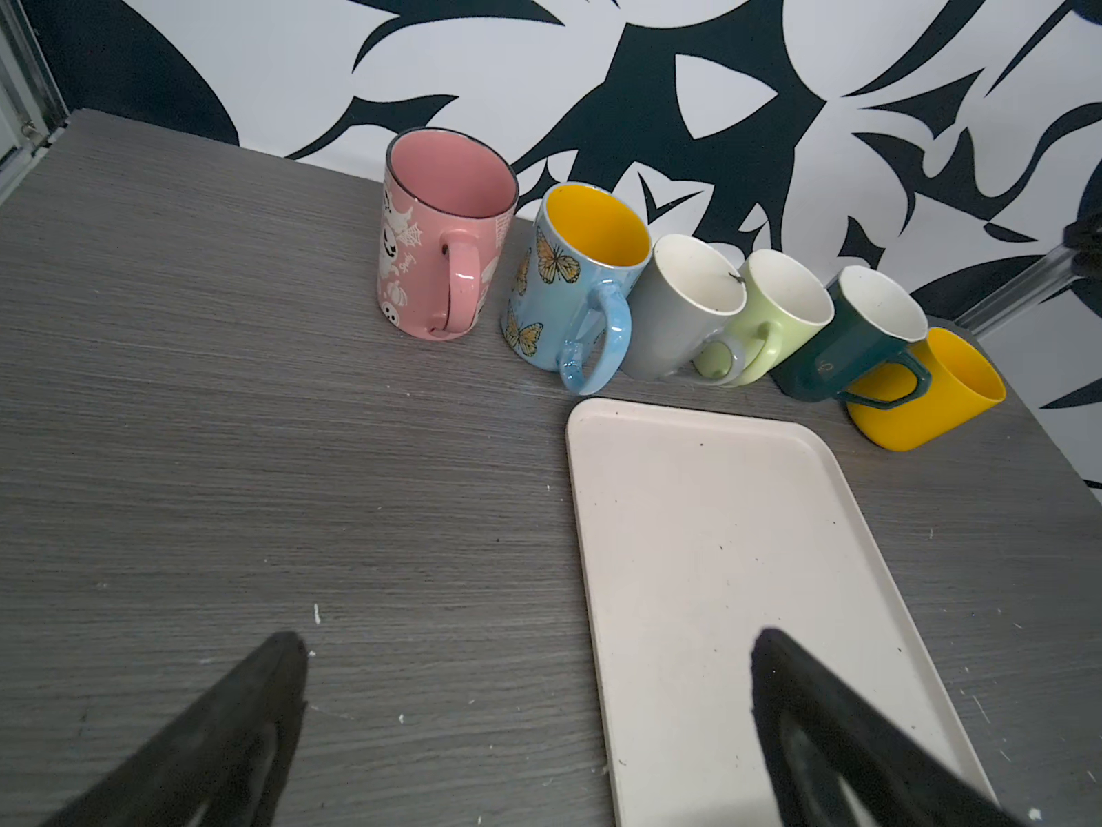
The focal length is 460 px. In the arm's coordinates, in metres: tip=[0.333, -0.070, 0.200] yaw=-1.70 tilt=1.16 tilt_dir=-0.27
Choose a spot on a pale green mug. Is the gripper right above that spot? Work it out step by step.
Pale green mug: at (765, 322)
Spot straight below the gripper: (409, 736)
Error right in the image ≈ 0.235 m
Error up in the image ≈ 0.255 m
Image right, in the arm's axes = (cos(yaw), sin(yaw)) = (cos(-1.70), sin(-1.70)) = (-0.129, -0.992)
Image up, in the arm's axes = (-sin(yaw), cos(yaw)) = (0.992, -0.129)
Move = error right * image right + error up * image up = 0.235 * (-0.129, -0.992) + 0.255 * (0.992, -0.129) = (0.223, -0.266) m
Goal = tip + move = (0.333, -0.070) + (0.223, -0.266) = (0.556, -0.336) m
Distance to move = sqrt(0.223^2 + (-0.266)^2) = 0.347 m
Lined up (within 0.02 m)? 0.347 >= 0.02, so no
